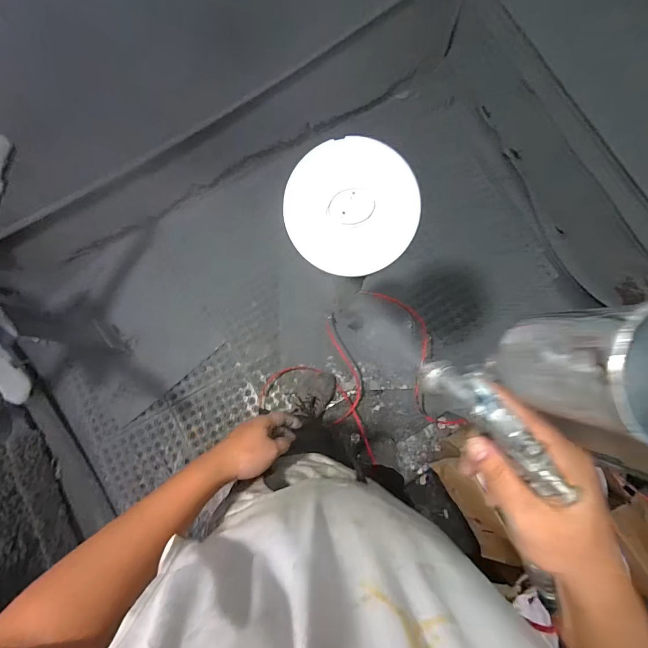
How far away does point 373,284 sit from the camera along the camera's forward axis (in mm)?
1406

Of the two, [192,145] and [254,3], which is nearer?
[254,3]

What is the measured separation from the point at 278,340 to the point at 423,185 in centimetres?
98.0

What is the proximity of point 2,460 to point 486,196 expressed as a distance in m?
1.968

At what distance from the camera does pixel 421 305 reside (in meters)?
1.409

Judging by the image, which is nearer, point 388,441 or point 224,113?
point 388,441

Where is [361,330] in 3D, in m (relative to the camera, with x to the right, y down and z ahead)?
(0.141, 0.023, 1.353)

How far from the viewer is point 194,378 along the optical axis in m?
1.389

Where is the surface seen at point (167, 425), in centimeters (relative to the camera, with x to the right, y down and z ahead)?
(-58.2, 37.6, 135.2)

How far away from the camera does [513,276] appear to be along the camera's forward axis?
4.936ft

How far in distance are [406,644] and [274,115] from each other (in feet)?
5.318

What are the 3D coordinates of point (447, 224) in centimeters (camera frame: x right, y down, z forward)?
(57.3, -46.1, 168.5)

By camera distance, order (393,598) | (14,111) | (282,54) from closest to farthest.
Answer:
(393,598)
(14,111)
(282,54)

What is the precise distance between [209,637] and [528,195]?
1.564 m

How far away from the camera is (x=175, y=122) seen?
56.32 inches

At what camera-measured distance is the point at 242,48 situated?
4.426ft

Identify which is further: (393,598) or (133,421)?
(133,421)

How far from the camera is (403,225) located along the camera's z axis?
468 mm

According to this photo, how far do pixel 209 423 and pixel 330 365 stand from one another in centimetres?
49.9

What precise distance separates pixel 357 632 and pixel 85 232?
1.654m

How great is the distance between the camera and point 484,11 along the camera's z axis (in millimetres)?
1188

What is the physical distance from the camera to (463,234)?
5.405ft

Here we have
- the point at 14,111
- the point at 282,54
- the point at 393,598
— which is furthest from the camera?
the point at 282,54
